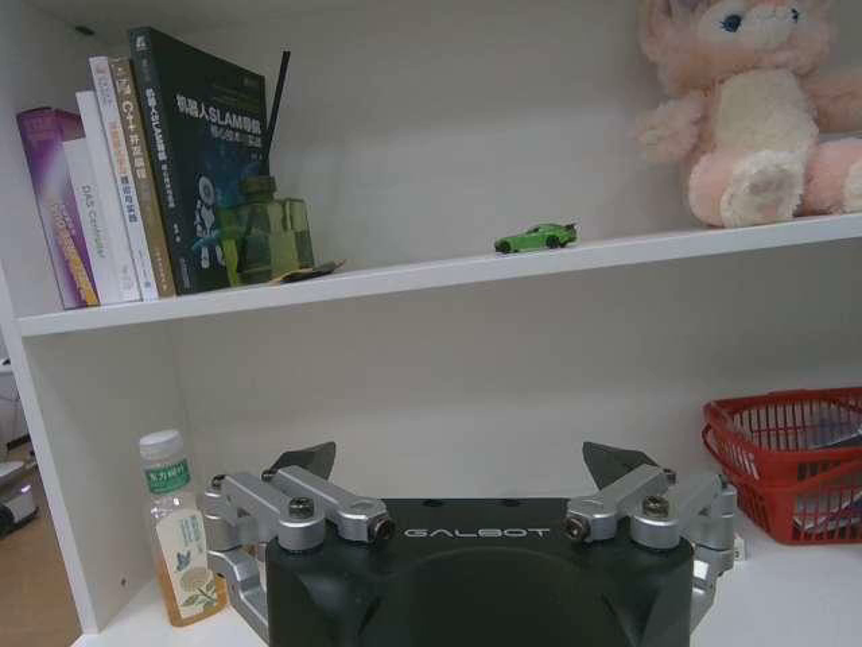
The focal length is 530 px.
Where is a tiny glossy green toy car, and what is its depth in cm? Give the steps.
Position in the image: (535, 239)
Edges: (495, 242), (576, 232)
Apparent size = √((576 - 495)² + (242 - 232)²) = 82 px
Real size ≈ 8.0 cm
Distance = focal length × real size / apparent size = 530 × 8.0 / 82 = 51.7 cm
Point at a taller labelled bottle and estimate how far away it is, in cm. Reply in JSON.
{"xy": [182, 546], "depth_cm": 55.0}
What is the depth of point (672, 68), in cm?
55.7
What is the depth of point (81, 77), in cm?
63.2
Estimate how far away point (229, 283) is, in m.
0.604
